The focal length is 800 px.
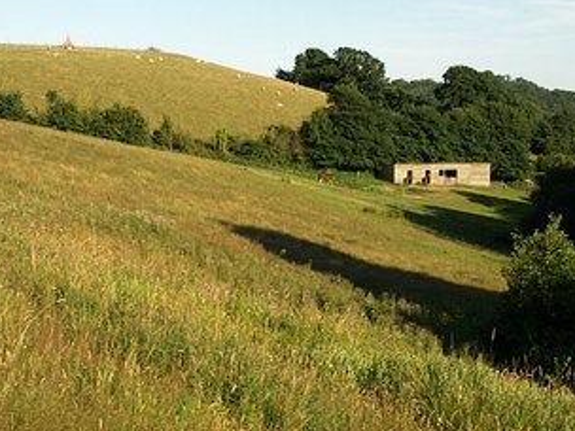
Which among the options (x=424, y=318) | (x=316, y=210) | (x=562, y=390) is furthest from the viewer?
(x=316, y=210)

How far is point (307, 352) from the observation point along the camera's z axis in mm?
8871

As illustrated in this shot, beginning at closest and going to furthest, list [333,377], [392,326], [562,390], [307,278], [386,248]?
[333,377], [562,390], [392,326], [307,278], [386,248]

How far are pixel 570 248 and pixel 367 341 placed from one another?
1240cm

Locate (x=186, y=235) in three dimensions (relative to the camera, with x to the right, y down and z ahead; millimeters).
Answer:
(-3977, 790, 31296)

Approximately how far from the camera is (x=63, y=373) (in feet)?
18.1

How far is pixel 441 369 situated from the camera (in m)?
8.27

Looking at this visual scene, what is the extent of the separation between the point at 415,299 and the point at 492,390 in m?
22.7

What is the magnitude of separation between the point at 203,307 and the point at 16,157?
36.9 metres

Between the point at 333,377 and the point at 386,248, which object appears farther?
the point at 386,248

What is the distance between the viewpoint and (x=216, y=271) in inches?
951

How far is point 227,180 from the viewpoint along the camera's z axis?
60.1m

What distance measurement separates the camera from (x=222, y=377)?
253 inches

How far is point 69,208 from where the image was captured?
29.1 meters

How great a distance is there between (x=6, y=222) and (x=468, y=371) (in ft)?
37.8

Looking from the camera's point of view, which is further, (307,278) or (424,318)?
(307,278)

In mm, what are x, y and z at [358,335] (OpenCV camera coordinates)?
(1059, 1809, 12071)

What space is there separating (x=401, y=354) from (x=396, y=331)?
5950 mm

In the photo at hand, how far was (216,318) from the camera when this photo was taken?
9.55 meters

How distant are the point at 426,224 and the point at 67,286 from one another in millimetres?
60705

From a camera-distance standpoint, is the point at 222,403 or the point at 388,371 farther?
the point at 388,371

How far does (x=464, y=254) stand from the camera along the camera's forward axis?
54990 mm

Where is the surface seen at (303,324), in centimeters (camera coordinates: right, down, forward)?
(21, 149, 1093)
